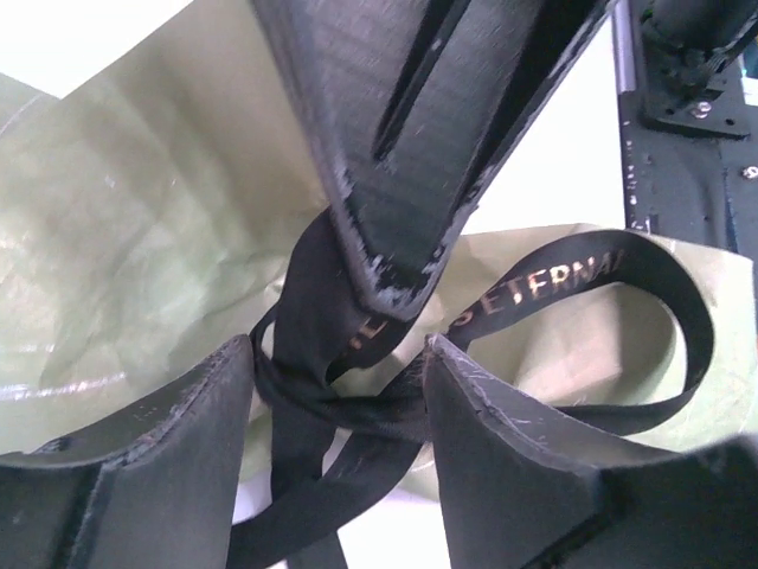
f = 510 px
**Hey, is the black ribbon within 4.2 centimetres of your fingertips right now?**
Yes

